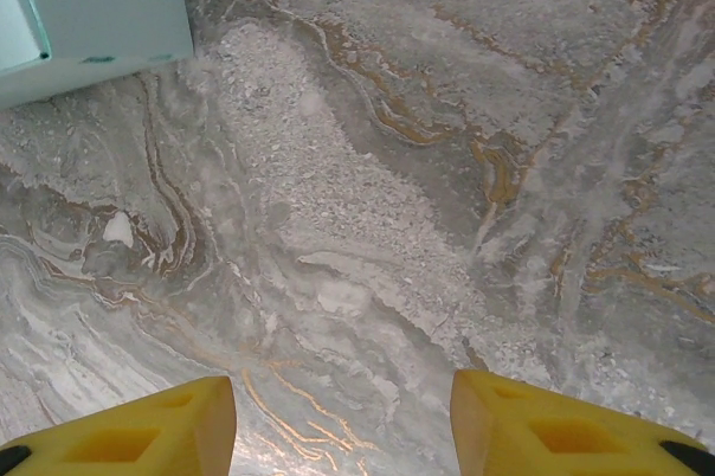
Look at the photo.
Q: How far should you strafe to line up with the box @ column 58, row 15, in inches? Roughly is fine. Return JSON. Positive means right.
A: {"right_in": -4}
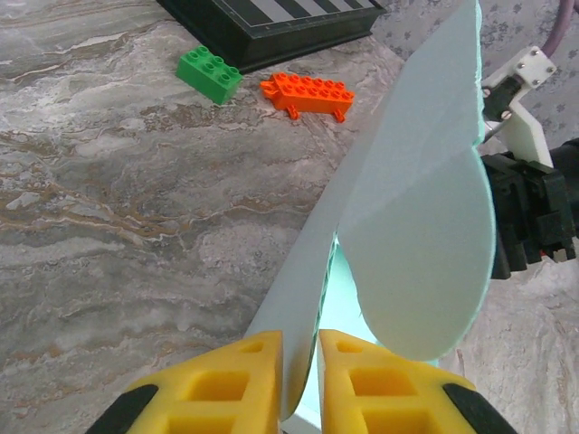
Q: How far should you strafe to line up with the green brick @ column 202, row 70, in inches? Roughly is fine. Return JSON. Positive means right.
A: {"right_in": -3}
